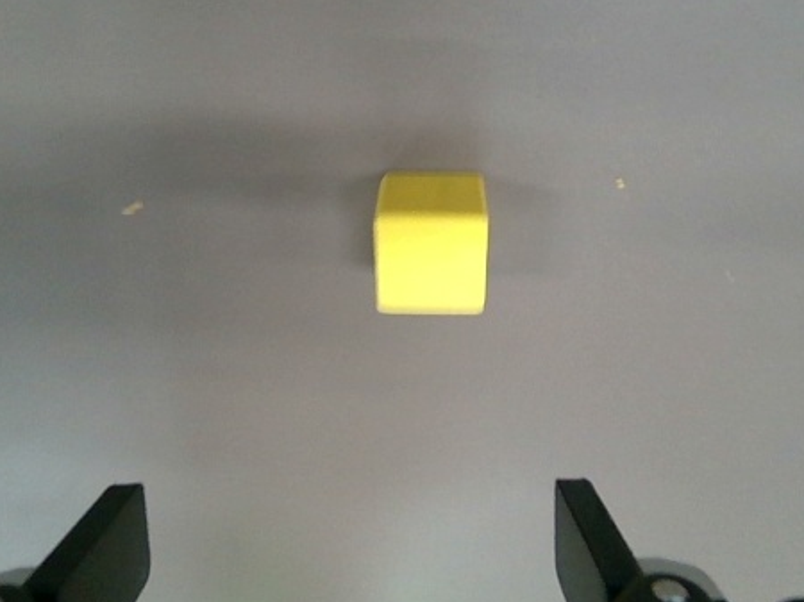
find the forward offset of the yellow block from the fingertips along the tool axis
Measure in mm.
143

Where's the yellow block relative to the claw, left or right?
right

